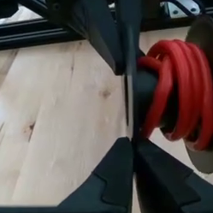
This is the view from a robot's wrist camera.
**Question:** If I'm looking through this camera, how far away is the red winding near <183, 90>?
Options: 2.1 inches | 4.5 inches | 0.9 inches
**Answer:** 4.5 inches

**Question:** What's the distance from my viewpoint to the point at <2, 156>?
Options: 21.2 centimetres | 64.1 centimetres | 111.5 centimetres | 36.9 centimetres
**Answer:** 36.9 centimetres

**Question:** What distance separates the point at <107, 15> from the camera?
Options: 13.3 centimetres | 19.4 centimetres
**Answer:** 13.3 centimetres

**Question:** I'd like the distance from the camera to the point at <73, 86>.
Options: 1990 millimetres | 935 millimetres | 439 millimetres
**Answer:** 439 millimetres

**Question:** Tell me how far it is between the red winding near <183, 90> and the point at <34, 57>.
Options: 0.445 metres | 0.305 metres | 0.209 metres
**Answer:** 0.445 metres

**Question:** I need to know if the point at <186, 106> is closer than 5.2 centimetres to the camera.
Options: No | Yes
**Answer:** No

